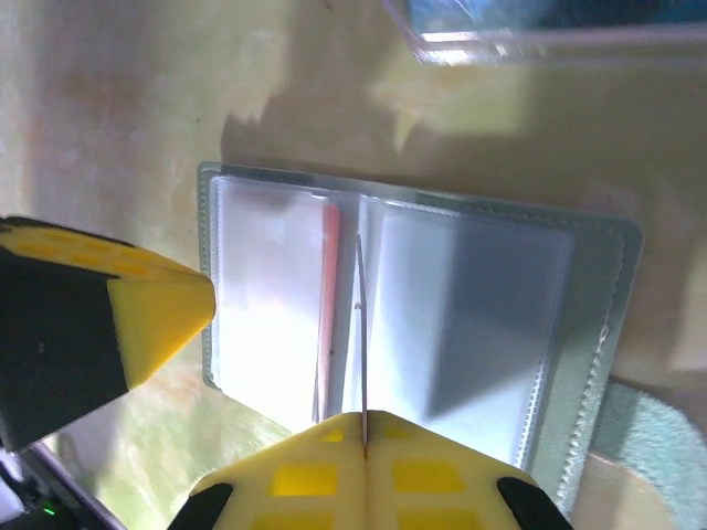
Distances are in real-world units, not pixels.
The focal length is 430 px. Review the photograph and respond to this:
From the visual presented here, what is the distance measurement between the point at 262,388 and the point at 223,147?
0.101 m

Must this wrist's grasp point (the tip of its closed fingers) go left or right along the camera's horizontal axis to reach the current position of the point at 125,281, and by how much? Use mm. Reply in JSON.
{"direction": "left", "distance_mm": 68}

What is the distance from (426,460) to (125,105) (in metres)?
0.224

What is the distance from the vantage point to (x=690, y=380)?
100mm

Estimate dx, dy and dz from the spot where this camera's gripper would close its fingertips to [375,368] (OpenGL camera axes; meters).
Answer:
(0.004, 0.002, -0.050)

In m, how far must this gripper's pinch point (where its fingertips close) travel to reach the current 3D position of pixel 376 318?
0.050

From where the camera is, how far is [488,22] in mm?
109

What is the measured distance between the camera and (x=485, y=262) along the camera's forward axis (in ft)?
0.379

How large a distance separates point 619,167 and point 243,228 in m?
0.123

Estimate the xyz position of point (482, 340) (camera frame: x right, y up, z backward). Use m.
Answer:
(0.035, -0.021, -0.120)

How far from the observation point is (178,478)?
10.16 inches

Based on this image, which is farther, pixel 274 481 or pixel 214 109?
pixel 214 109

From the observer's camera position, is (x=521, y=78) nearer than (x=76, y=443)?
Yes

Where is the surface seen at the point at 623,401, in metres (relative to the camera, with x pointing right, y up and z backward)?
(0.067, -0.034, -0.107)

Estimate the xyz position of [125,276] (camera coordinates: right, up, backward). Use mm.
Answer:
(-68, -3, -125)

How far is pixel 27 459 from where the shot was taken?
410 millimetres

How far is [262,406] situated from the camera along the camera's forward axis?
0.180m

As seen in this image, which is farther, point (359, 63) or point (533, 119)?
point (359, 63)

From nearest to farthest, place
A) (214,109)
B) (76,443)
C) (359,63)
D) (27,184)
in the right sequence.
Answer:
1. (359,63)
2. (214,109)
3. (27,184)
4. (76,443)

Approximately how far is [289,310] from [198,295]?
3.3 cm

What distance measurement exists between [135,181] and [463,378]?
0.192 metres

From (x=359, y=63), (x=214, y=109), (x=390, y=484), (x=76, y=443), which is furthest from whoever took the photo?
(x=76, y=443)

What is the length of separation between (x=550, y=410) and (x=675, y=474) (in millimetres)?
31

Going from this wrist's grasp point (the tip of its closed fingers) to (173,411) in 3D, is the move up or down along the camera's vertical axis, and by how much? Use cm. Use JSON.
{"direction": "down", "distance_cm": 4.7}

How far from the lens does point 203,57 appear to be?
0.175 meters

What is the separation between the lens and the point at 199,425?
23.2 cm

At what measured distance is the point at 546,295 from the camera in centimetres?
10.8
